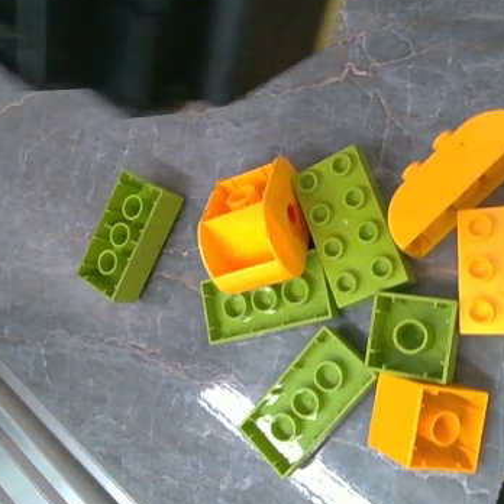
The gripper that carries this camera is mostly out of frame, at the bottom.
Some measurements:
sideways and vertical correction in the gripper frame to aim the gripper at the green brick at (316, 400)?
You'd move 1.3 in to the right and 3.1 in down.
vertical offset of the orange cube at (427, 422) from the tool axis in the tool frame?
Move 2.6 in down.
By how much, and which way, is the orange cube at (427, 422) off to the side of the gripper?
Maybe 2.8 in to the right.
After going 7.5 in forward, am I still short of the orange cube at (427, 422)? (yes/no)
no
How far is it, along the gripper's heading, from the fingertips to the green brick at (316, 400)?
5.1 in more.
